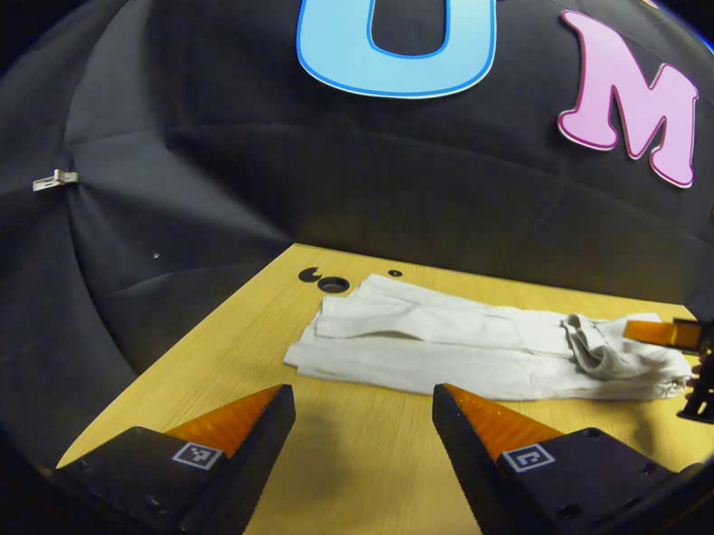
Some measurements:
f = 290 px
the cuffs seen at (333, 326) depth from viewpoint (meters) = 0.375
the point at (386, 266) observed depth (meters) = 0.561
Euclidean distance the trousers seen at (458, 349) to the cuffs seen at (333, 326) (meters) = 0.168
